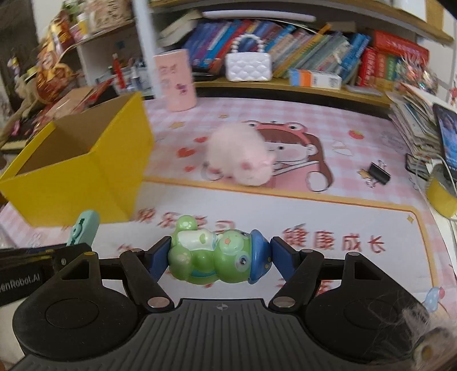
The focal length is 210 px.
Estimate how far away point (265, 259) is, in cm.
12.6
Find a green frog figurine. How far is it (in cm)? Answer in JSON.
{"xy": [212, 254], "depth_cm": 12.8}
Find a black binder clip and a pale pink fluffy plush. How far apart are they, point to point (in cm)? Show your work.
Black binder clip: pixel (378, 173), depth ≈ 27.8 cm
Pale pink fluffy plush: pixel (239, 153), depth ≈ 26.8 cm
Gap across the image ≈ 23.5 cm
Depth gap = 27.8 - 26.8 = 1.0 cm
Distance = √(gap across the image² + depth gap²) = √(23.5² + 1.0²) = 23.5 cm
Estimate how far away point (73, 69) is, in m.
0.692
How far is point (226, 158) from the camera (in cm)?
28.4
